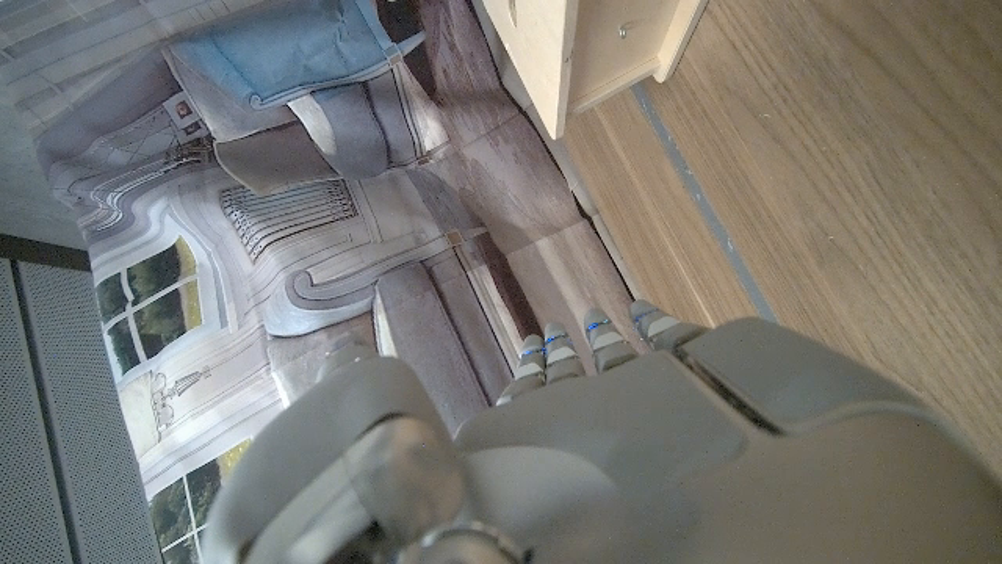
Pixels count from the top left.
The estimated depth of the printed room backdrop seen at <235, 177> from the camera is 587 mm.
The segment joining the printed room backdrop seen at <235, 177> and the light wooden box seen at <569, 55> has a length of 622 mm.
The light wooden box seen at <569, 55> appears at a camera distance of 211 mm.
